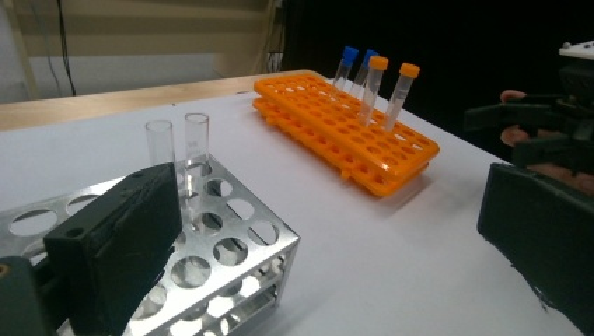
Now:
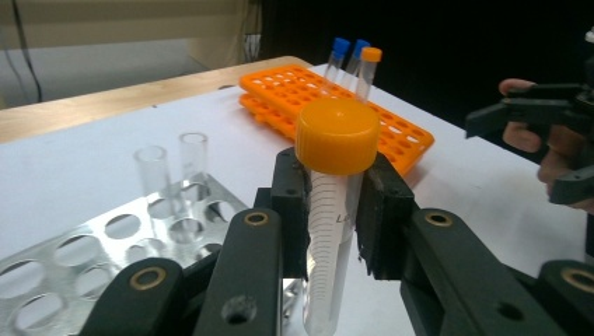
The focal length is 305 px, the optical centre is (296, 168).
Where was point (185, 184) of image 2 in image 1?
[189, 163]
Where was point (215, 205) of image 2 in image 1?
[216, 185]
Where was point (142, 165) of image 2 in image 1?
[150, 135]
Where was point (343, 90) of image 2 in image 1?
[352, 98]
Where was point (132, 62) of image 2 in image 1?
[160, 73]
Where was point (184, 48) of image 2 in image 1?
[210, 63]
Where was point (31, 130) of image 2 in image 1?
[61, 119]
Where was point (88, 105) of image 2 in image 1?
[114, 101]
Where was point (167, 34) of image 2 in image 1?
[195, 48]
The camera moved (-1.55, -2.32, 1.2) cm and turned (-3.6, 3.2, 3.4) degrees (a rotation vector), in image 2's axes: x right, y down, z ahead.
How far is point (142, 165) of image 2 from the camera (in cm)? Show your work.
In image 1: (150, 135)
Lens distortion: small
Corrected for the turn = (150, 135) rotated by (3.6, -3.2, -3.4) degrees = (125, 124)
Parallax in y = 124 - 165 = -41 px
Pixels from centre = 124 - 168 = -44 px
Depth = (focal length * move down - pixels from centre * move ahead) / parallax = (305 * (-2.32) - (-44) * 1.2) / (-41) = (-707.6 - (-52.8)) / (-41) = -654.8 / (-41) = 16.0 cm
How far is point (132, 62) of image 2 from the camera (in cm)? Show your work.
In image 1: (160, 73)
Lens distortion: small
Corrected for the turn = (160, 73) rotated by (3.6, -3.2, -3.4) degrees = (129, 58)
Parallax in y = 58 - 62 = -4 px, too small to triangulate
Depth: about 191.7 cm
